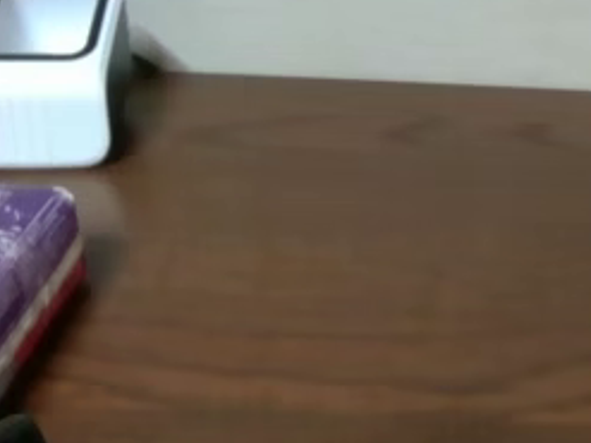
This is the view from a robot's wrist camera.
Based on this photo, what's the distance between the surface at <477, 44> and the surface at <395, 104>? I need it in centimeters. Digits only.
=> 7.9
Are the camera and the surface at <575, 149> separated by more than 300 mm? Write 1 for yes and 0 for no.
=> 1
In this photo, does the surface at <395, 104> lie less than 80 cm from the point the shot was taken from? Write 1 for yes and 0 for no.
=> 1
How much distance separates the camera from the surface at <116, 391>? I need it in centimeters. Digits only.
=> 34.4
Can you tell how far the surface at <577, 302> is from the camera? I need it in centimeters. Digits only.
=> 37.6
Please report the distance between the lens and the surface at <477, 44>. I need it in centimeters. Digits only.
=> 58.0
